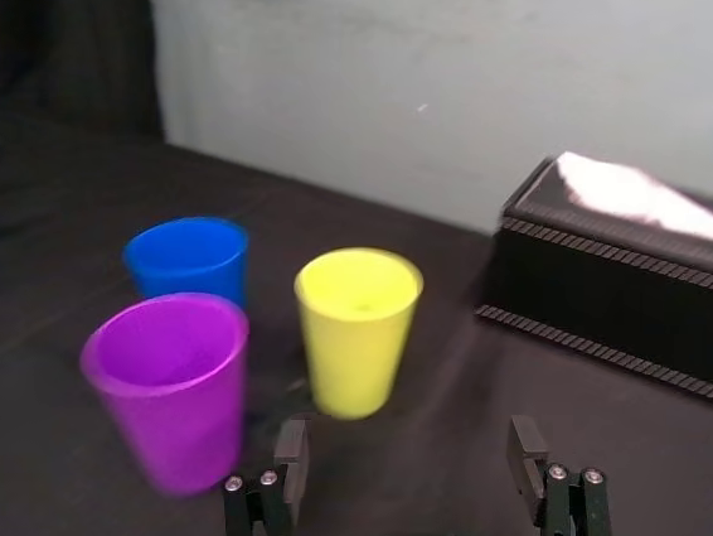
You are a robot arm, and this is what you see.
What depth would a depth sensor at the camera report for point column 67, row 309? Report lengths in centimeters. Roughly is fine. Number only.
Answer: 36
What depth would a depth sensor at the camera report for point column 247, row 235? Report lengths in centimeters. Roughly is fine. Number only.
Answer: 47
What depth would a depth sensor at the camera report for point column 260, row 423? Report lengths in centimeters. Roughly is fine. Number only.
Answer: 28
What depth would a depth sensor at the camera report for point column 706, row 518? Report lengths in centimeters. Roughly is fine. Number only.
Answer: 24
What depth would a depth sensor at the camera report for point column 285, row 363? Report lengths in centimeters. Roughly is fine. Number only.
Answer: 33
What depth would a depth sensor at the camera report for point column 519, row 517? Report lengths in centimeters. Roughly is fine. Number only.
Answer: 24
